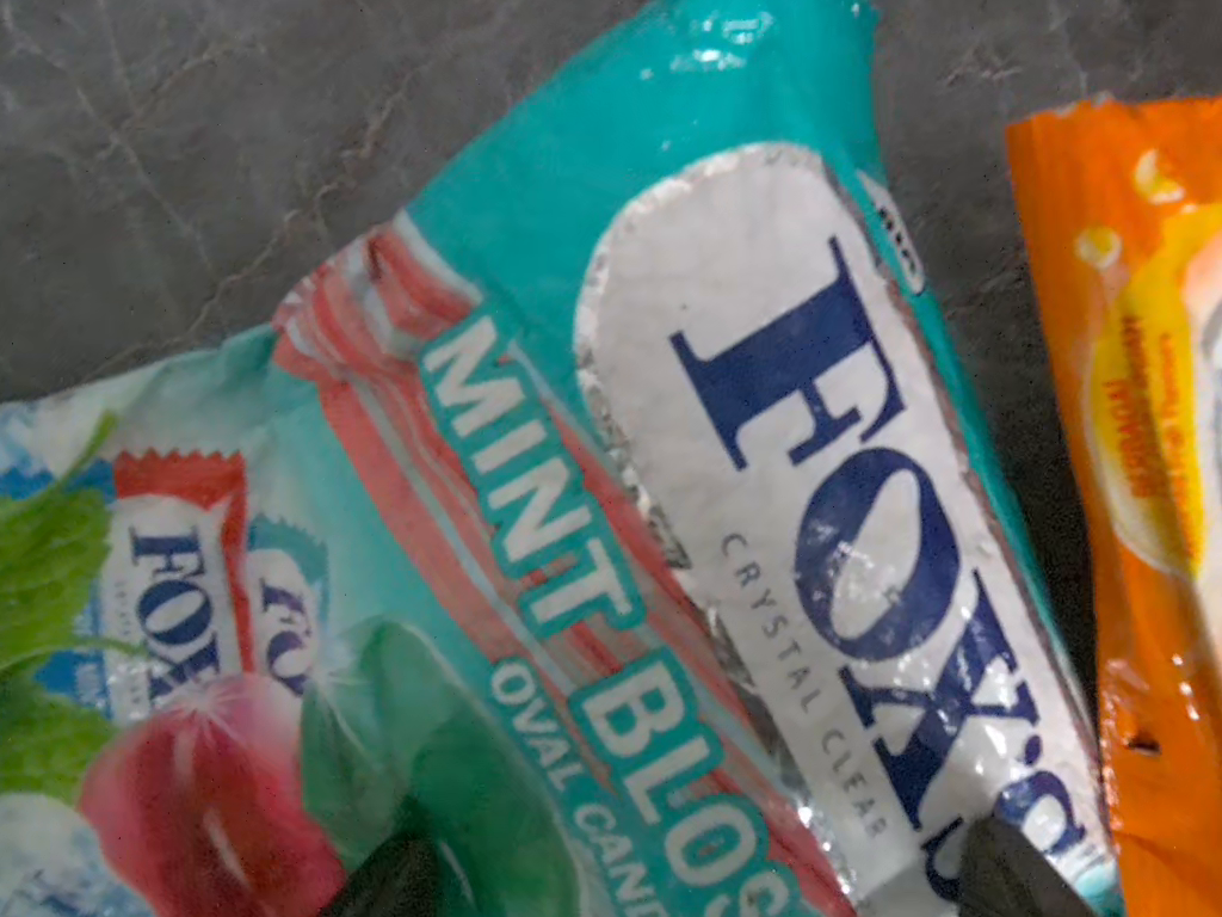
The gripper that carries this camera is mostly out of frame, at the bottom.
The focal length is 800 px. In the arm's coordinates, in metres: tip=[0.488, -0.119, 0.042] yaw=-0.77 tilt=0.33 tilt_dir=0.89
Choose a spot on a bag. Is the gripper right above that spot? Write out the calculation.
Bag: pixel (544, 560)
Where the gripper would land: (699, 879)
Offset right in the picture ≈ -0.014 m
Offset up in the picture ≈ 0.041 m
Picture right, in the arm's axes = (cos(yaw), sin(yaw)) = (cos(-0.77), sin(-0.77)) = (0.718, -0.696)
Picture up, in the arm's axes = (-sin(yaw), cos(yaw)) = (0.696, 0.718)
Move = offset right · picture right + offset up · picture up = -0.014 · (0.718, -0.696) + 0.041 · (0.696, 0.718) = (0.018, 0.039) m
New position = tip + move = (0.488, -0.119) + (0.018, 0.039) = (0.506, -0.080) m
Length of the move = √(0.018² + 0.039²) = 0.043 m
Lined up (within 0.02 m)? 0.043 ≥ 0.02, so no
